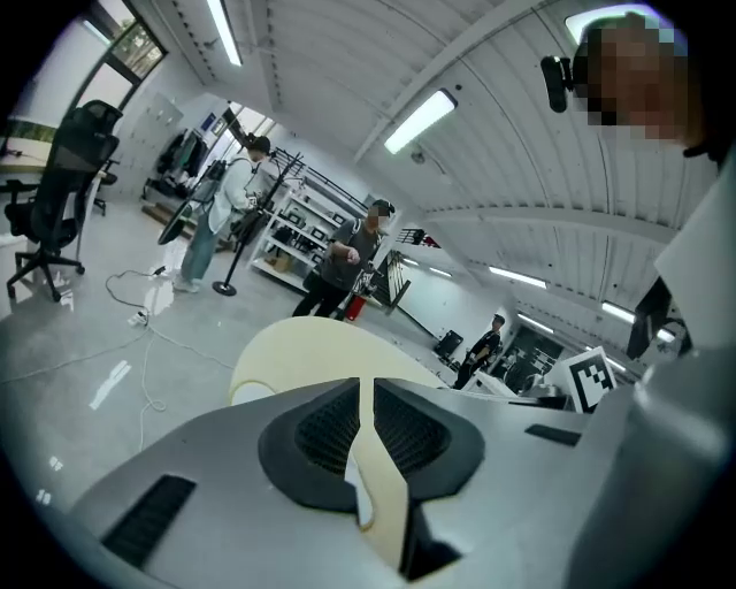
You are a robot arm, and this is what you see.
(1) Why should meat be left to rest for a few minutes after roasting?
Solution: Resting lets the juices settle back through the meat, so less runs out when it is sliced.
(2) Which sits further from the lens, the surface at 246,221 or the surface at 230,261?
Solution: Measured from the camera, the farther of the surface at 230,261 and the surface at 246,221 is the surface at 230,261.
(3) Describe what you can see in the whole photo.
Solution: A wide, tilted fisheye view shows a grey gripper with black jaws in front of a rounded, pale yellow surface. Behind it, several people are standing in a bright room with shelves, long ceiling lights and cables on the floor. A black office chair is on the left, and someone with a blurred face is close to the camera at the top right.
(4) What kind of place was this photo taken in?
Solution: It was taken in a large indoor workspace with a shiny, light-coloured floor and a sloping white ceiling.
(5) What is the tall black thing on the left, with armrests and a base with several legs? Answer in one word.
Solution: Chair
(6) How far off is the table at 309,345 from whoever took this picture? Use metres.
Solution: The depth of the table at 309,345 is 0.53 m.
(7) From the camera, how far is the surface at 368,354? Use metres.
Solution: The estimated depth of the surface at 368,354 from the camera is 0.73 m.
